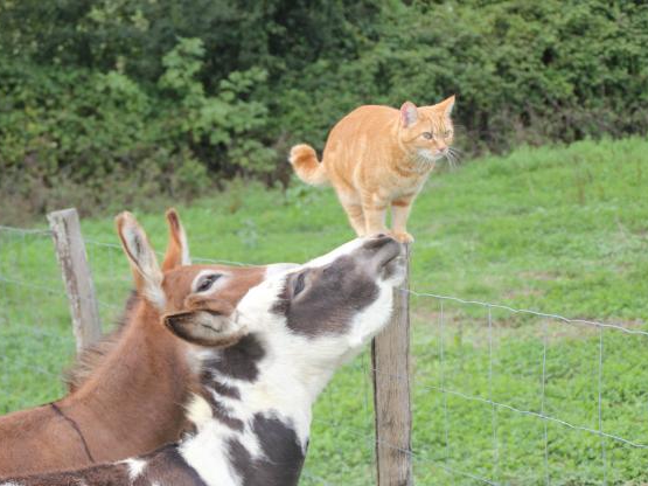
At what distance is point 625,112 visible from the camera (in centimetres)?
1471

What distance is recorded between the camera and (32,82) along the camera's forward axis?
1469cm

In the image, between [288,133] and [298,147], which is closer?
[298,147]

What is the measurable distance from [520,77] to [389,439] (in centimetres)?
1179

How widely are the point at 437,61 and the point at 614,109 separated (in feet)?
8.94

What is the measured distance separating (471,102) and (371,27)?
204 cm

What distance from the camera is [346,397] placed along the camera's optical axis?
6.31m

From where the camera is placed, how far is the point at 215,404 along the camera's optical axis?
3122mm

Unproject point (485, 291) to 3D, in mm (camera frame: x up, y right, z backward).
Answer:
(-375, 1248, -7884)

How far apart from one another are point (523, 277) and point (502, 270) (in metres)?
0.31

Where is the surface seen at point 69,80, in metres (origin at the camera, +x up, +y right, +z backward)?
(2.38, -3.72, -14.91)

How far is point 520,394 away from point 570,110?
924 cm

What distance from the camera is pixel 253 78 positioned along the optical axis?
49.3 ft

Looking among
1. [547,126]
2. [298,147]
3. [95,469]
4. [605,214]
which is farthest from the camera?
[547,126]

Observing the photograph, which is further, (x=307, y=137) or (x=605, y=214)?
(x=307, y=137)

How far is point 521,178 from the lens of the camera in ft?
37.4

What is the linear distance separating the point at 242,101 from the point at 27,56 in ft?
10.4

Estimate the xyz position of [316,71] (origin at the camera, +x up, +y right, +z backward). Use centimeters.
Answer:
(261, -11, -1553)

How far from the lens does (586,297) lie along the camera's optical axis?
731 cm

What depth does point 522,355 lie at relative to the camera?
6.52 meters

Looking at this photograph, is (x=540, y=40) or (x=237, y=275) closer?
(x=237, y=275)

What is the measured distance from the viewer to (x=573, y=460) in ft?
16.7

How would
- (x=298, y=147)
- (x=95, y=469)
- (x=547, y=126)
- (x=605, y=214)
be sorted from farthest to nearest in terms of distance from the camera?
(x=547, y=126) → (x=605, y=214) → (x=298, y=147) → (x=95, y=469)
